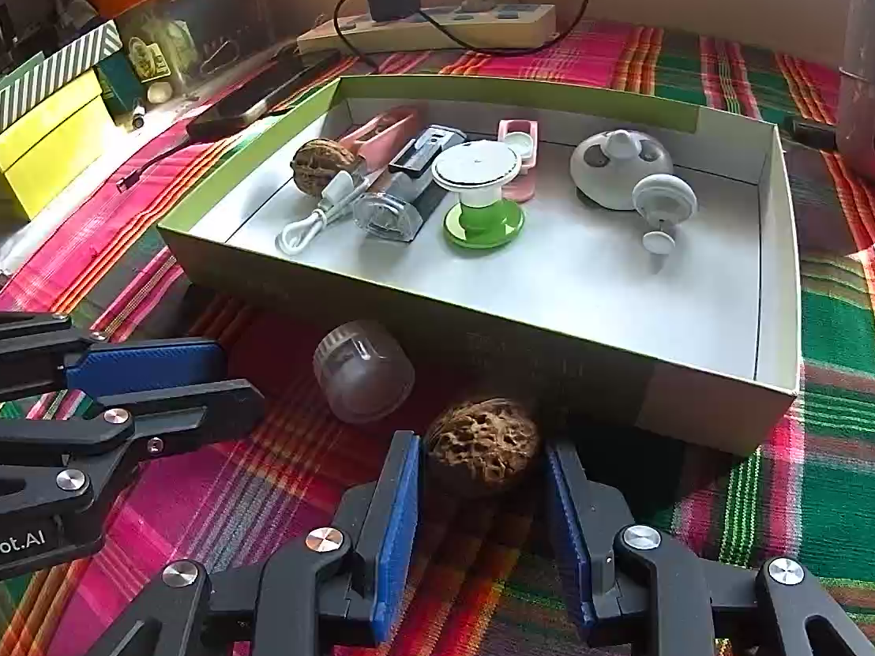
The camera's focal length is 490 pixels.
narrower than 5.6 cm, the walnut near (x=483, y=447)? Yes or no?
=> Yes.
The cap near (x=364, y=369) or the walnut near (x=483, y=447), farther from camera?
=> The cap is the farther one.
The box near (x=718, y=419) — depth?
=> Maybe 11.5 cm.
